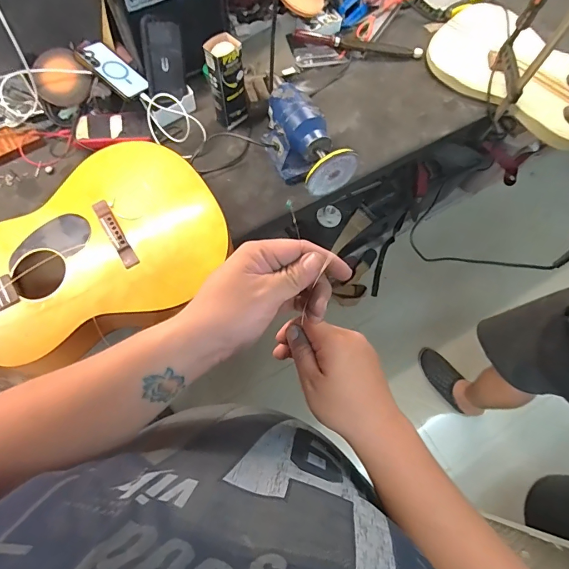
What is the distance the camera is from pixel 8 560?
19.0 cm

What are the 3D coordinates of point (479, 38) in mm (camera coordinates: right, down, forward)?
(526, -664, 1037)

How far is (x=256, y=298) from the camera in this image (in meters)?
0.307

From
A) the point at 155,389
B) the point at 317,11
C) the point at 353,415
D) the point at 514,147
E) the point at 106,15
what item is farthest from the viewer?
the point at 514,147

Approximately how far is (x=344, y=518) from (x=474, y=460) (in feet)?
4.661

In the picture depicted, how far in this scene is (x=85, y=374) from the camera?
1.031 ft

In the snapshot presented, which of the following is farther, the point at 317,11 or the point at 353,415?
the point at 317,11

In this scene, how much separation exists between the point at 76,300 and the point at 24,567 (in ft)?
1.799

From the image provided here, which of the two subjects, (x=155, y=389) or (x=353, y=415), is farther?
(x=353, y=415)

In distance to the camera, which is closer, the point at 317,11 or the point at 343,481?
the point at 343,481

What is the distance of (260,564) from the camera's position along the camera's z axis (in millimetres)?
222

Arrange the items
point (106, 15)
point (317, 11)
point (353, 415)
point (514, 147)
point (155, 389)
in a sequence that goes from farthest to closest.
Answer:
point (514, 147) > point (317, 11) > point (106, 15) > point (353, 415) > point (155, 389)

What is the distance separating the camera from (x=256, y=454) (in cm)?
33.2

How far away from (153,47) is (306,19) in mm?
432

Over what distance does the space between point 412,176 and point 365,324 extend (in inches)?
23.26

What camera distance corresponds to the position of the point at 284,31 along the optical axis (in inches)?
39.52

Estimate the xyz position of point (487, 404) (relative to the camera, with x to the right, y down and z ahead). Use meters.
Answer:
(0.623, 0.367, 1.181)

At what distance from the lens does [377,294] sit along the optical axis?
1.617m

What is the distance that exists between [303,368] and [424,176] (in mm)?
1141

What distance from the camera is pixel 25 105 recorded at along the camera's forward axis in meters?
0.860

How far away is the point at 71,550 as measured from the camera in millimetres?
197

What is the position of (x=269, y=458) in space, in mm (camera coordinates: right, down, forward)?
(-13, 149, 330)

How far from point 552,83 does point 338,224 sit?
0.666 meters
